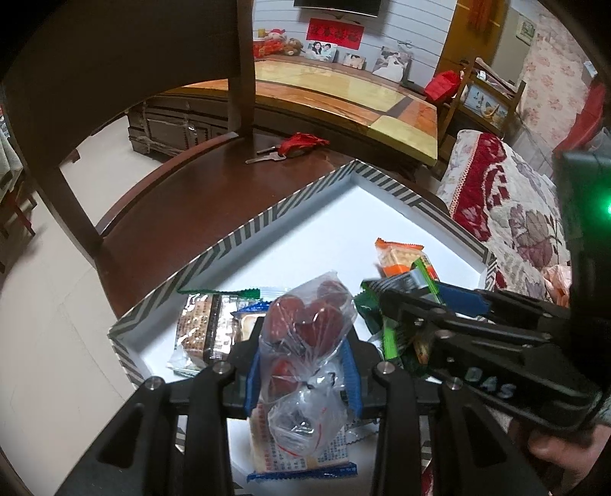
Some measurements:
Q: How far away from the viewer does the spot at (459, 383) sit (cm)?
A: 6.1 cm.
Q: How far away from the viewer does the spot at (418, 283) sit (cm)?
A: 15.0 cm.
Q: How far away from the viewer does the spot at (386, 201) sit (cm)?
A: 28.4 cm.
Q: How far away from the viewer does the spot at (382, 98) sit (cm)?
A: 64.1 cm.
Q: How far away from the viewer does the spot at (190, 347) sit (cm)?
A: 13.6 cm.
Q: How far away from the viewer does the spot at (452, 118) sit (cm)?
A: 96.6 cm.
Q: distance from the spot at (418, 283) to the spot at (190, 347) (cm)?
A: 16.2 cm.
